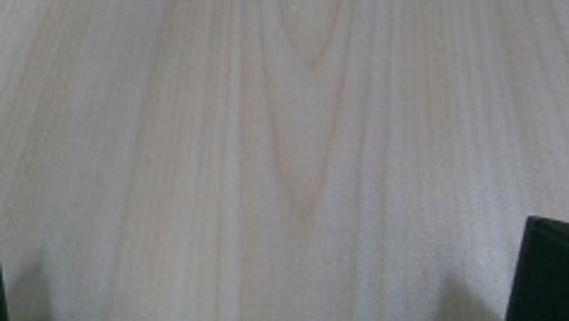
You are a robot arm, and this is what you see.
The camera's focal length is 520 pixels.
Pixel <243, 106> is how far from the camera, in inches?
4.7 inches
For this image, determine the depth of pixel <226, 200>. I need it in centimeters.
10.7 centimeters
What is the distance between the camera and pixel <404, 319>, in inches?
3.9 inches
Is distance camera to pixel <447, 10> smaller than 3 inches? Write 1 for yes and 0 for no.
0
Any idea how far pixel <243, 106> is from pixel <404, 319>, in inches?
2.2 inches
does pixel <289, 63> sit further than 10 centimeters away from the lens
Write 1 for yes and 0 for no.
1
